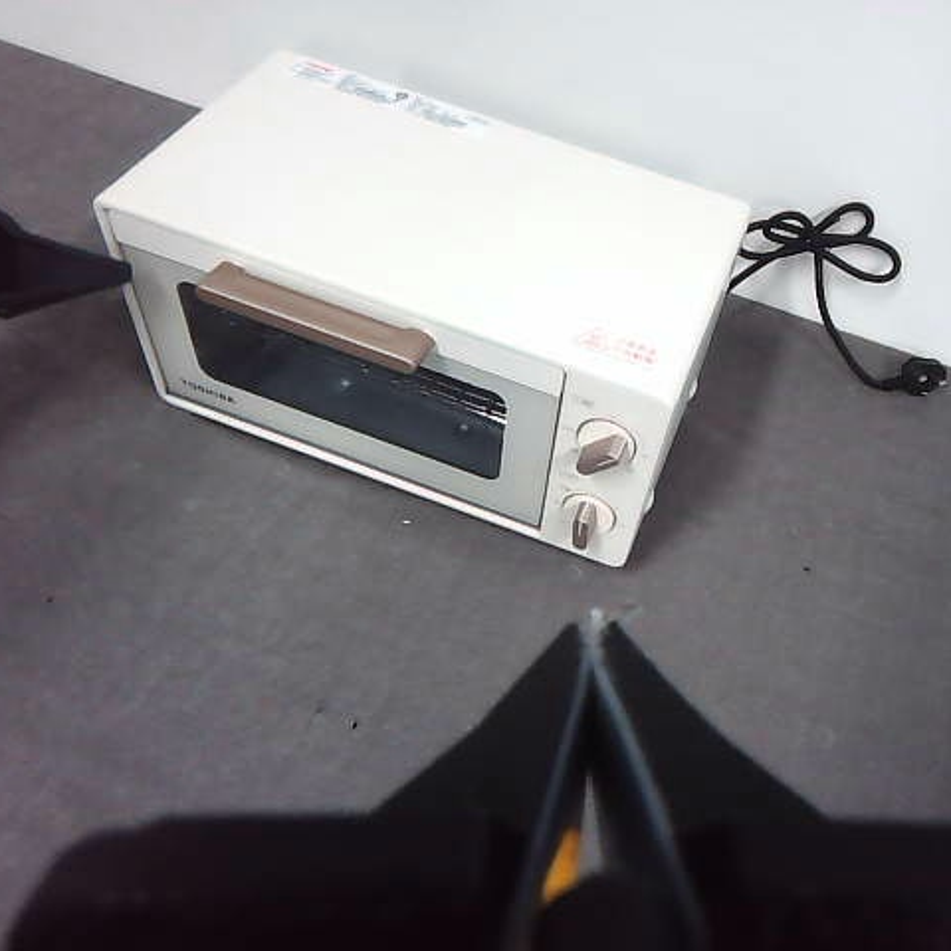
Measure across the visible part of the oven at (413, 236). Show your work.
True size ≈ 27.0 cm
Edges: (337, 467), (457, 108)
Size in the image = √((457 - 337)² + (467 - 108)²) = 379 px
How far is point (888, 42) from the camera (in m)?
0.68
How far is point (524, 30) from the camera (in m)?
0.76
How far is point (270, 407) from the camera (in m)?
0.63
